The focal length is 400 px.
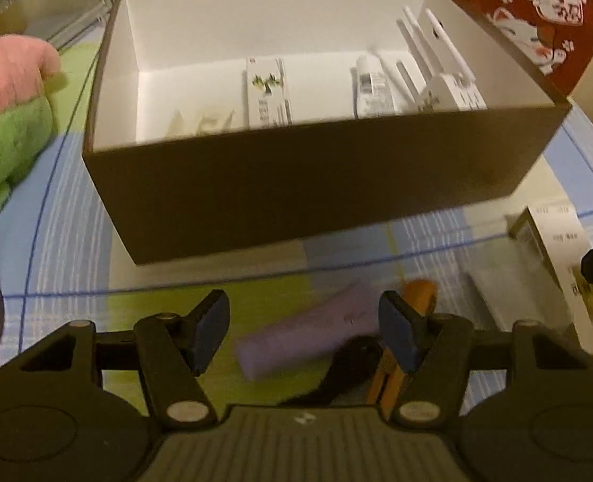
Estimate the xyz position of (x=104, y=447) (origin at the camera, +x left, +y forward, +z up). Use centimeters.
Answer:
(3.0, 5.1, -3.3)

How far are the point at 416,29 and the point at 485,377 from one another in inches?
12.62

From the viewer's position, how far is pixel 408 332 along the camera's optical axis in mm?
103

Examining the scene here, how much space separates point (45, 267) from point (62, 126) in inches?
6.23

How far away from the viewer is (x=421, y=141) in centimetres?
22.5

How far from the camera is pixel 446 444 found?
5.4 centimetres

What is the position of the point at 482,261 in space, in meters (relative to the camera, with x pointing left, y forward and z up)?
(-0.152, 0.299, -0.019)

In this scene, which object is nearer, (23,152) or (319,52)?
(23,152)

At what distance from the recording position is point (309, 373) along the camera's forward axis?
0.243 metres

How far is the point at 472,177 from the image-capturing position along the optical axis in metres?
0.283

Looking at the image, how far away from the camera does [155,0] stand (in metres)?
0.314

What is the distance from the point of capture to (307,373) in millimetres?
243

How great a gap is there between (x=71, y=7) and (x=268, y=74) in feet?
0.984

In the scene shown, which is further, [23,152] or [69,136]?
[69,136]

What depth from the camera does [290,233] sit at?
11.25 inches

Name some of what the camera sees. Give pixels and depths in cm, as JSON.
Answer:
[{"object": "white carton", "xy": [267, 98], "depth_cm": 33.4}, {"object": "lilac bar", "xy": [309, 334], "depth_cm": 23.8}, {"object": "tube", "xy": [371, 91], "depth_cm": 36.7}]

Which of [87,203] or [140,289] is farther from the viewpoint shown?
[87,203]

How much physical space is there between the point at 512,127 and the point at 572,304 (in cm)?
14.1
